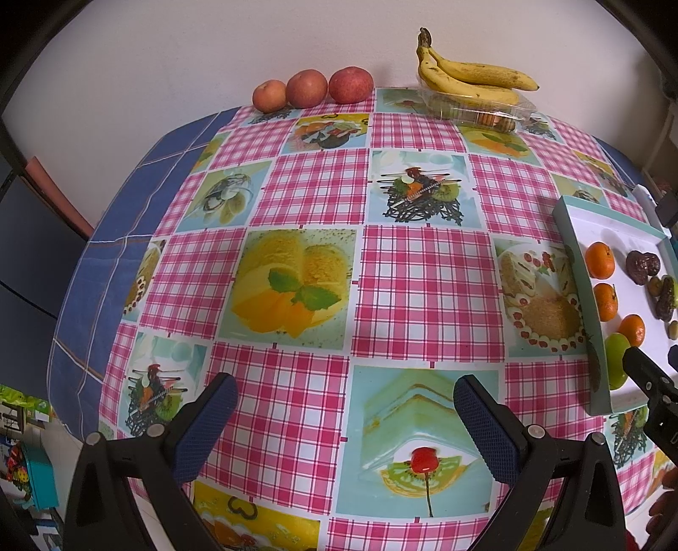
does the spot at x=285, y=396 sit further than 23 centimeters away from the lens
nope
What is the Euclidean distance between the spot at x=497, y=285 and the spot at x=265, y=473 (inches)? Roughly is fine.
9
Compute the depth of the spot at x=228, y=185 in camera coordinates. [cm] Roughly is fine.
30
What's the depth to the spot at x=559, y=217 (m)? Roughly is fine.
0.20
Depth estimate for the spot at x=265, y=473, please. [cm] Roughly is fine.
15
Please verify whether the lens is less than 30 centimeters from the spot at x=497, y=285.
yep
